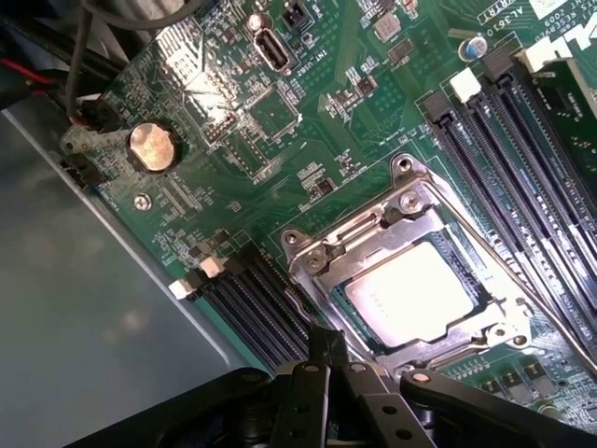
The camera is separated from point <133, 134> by 153 mm.
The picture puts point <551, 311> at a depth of 153 mm.
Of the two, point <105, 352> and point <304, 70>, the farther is point <105, 352>.
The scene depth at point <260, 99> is 143 mm.
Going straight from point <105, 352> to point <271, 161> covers 141 mm.
